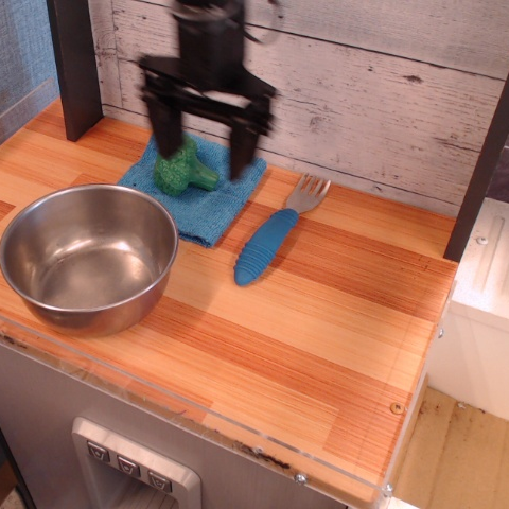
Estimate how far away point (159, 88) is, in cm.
43.9
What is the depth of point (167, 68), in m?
0.430
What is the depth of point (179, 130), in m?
0.472
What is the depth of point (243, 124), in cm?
40.9
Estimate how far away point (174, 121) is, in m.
0.460
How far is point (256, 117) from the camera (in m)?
0.414
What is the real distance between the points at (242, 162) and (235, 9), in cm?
9.6
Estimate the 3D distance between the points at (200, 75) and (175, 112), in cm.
5.6
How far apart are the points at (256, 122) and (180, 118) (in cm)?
7.3
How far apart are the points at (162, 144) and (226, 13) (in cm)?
10.9
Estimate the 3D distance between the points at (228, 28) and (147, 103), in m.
0.078
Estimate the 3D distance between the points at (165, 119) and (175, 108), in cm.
1.1
